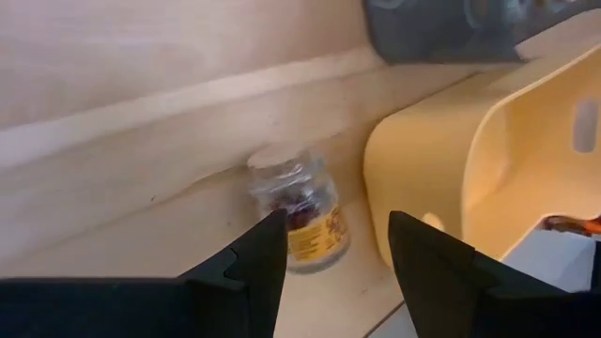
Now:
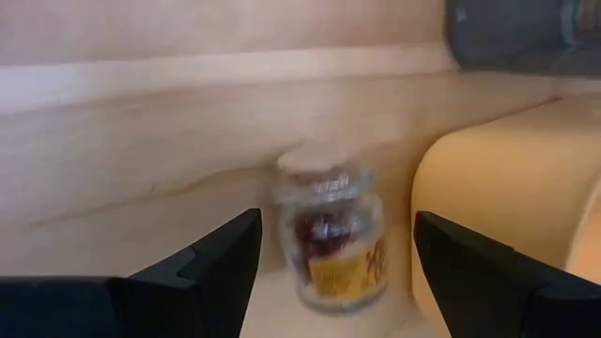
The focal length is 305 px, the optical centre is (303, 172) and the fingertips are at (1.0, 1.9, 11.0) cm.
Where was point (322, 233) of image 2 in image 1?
[290, 210]
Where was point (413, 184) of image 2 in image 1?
[364, 160]
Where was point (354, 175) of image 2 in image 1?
[306, 163]
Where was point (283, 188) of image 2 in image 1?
[255, 181]
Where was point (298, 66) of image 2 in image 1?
[252, 84]
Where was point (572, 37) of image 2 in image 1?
[474, 21]
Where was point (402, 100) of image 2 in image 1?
[342, 97]
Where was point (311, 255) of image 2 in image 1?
[285, 229]
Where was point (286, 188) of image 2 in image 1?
[258, 181]
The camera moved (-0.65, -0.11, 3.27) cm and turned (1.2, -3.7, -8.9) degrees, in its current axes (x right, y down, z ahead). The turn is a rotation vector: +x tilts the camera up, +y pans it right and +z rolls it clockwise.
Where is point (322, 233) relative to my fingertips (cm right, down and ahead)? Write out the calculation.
Match in image 1: (290, 210)
Lens distortion: small
Corrected for the turn = (290, 210) rotated by (-1.2, 3.7, 8.9) degrees = (303, 215)
Parallax in x = 303 - 322 = -19 px
Pixels from centre = 303 - 303 = 0 px
Depth = (focal length × move right - pixels from centre × move ahead) / parallax = (305 × (-0.65) - 0 × 3.27) / (-19) = (-198.25 - 0) / (-19) = -198.25 / (-19) = 10.4 cm
Right of the camera = (x - centre x) × depth / focal length = (322 - 303) × 10.4 / 305 = 0.6 cm
Down from the camera = (y - centre y) × depth / focal length = (233 - 172) × 10.4 / 305 = 2.1 cm
Offset = (right, down, depth) - fingertips = (0.6, 2.1, 10.4) - (1.0, 1.9, 11.0) = (-0.4, 0.2, -0.6) cm
Between the fingers? yes
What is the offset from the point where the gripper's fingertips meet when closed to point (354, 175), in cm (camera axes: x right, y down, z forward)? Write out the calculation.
Match in image 1: (306, 163)
Lens distortion: small
Corrected for the turn = (306, 163) rotated by (-1.2, 3.7, 8.9) degrees = (327, 171)
Parallax in x = 327 - 354 = -27 px
Pixels from centre = 327 - 303 = 24 px
Depth = (focal length × move right - pixels from centre × move ahead) / parallax = (305 × (-0.65) - 24 × 3.27) / (-27) = (-198.25 - 78.48) / (-27) = -276.73 / (-27) = 10.2 cm
Right of the camera = (x - centre x) × depth / focal length = (354 - 303) × 10.2 / 305 = 1.7 cm
Down from the camera = (y - centre y) × depth / focal length = (175 - 172) × 10.2 / 305 = 0.1 cm
Offset = (right, down, depth) - fingertips = (1.7, 0.1, 10.2) - (1.0, 1.9, 11.0) = (0.7, -1.8, -0.8) cm
Between the fingers? no
